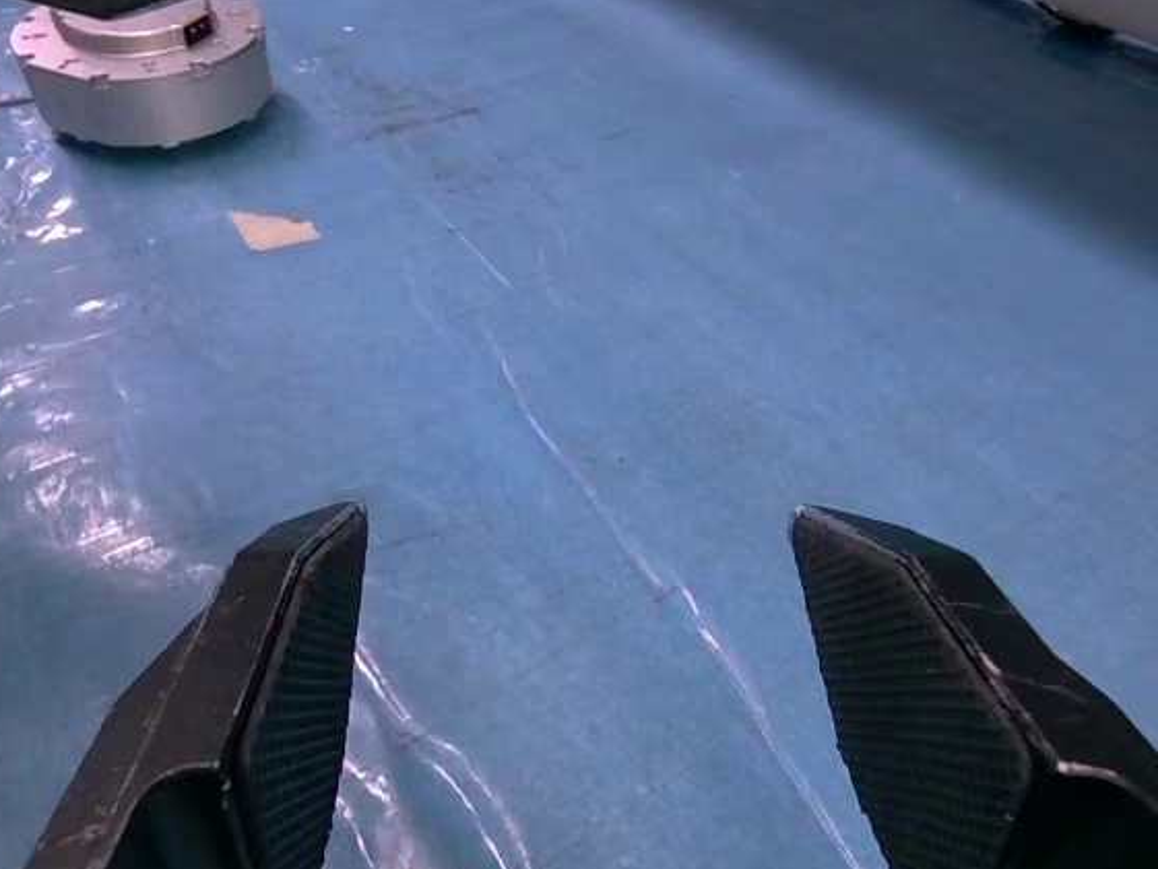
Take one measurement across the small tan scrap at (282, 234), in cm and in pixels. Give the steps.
Real size ≈ 2.9 cm
Edge pixels: (238, 229), (316, 239)
Size in the image = √((316 − 238)² + (239 − 229)²) = 79 px
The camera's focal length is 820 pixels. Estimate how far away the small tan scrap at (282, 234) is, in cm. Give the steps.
Depth = focal length × real size / size in the image = 820 × 2.9 / 79 = 30.1 cm
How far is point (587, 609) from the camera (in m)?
0.195
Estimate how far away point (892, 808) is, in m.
0.079
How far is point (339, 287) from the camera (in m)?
0.278
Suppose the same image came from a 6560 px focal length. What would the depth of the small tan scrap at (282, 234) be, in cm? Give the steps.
Depth = focal length × real size / size in the image = 6560 × 2.9 / 79 = 240.8 cm
